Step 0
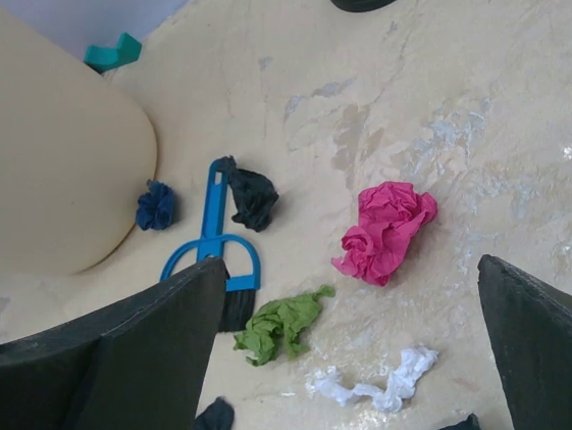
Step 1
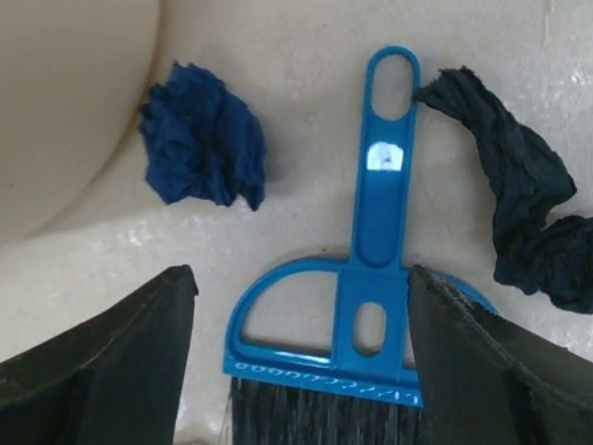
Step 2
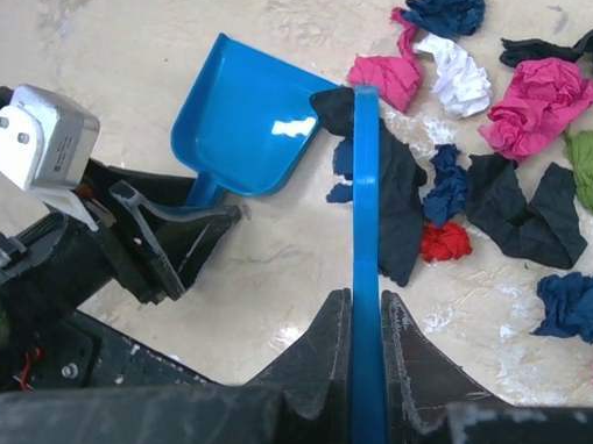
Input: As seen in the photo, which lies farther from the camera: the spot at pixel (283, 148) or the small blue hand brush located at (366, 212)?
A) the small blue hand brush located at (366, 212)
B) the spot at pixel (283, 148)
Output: B) the spot at pixel (283, 148)
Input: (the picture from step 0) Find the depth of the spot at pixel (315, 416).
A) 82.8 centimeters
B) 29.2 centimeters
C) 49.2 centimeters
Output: B) 29.2 centimeters
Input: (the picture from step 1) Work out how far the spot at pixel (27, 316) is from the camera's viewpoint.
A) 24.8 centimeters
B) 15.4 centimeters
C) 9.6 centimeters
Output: A) 24.8 centimeters
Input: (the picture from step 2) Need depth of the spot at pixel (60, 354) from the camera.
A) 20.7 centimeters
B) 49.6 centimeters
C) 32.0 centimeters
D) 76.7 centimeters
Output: B) 49.6 centimeters
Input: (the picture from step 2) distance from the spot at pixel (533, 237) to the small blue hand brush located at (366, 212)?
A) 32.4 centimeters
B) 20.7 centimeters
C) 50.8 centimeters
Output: B) 20.7 centimeters
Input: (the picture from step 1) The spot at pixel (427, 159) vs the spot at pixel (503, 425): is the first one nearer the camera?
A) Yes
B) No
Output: B) No
